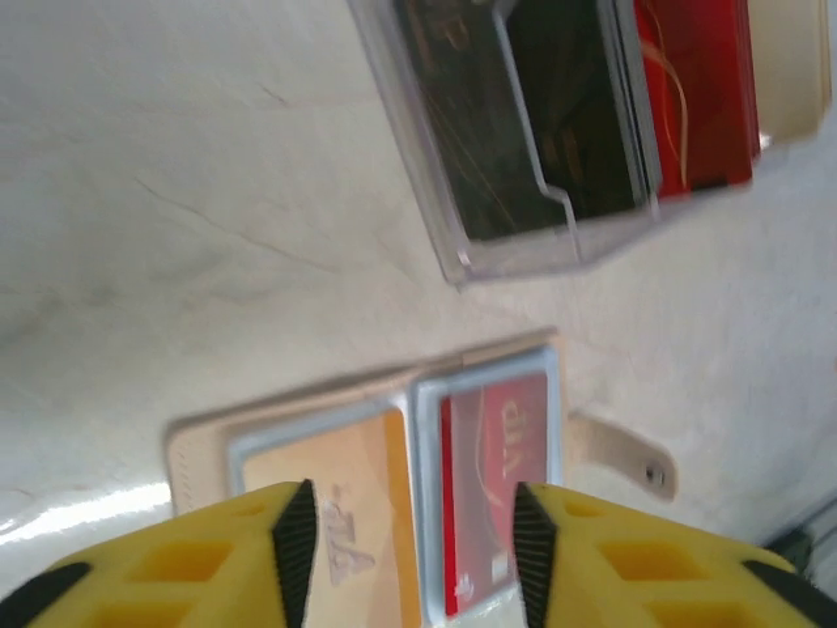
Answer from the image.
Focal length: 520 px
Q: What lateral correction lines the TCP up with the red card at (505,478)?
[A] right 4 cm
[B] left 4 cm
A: A
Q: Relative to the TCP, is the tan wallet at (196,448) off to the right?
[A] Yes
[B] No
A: B
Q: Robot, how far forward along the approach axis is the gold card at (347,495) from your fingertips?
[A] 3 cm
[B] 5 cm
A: B
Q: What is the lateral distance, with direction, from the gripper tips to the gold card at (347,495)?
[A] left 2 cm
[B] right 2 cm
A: A
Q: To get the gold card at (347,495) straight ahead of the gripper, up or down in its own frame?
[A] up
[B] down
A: B
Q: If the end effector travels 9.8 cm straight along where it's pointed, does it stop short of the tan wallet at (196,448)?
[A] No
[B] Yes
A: A
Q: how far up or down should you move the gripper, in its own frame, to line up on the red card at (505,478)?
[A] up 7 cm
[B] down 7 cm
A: B
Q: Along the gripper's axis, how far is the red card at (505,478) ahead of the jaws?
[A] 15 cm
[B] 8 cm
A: B
